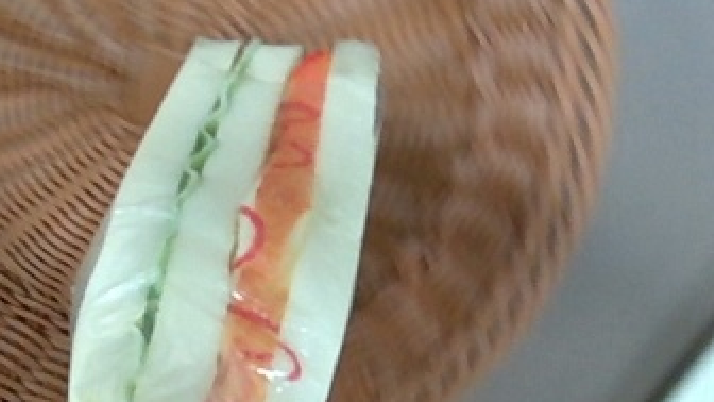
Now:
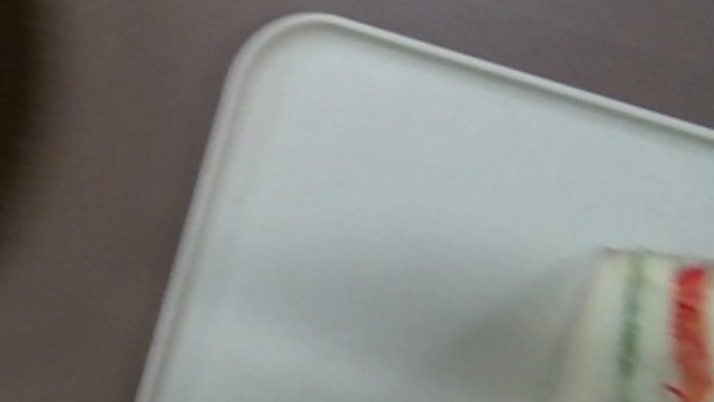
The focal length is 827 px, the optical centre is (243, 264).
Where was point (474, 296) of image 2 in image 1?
out of view
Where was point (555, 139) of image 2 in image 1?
out of view
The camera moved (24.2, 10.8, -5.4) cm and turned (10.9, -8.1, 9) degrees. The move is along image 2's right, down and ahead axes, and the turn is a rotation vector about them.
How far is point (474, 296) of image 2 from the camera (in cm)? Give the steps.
In image 1: out of view, so can't triangulate
Depth ≈ 32.5 cm
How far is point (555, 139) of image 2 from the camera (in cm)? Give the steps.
In image 1: out of view, so can't triangulate
Depth ≈ 30.7 cm
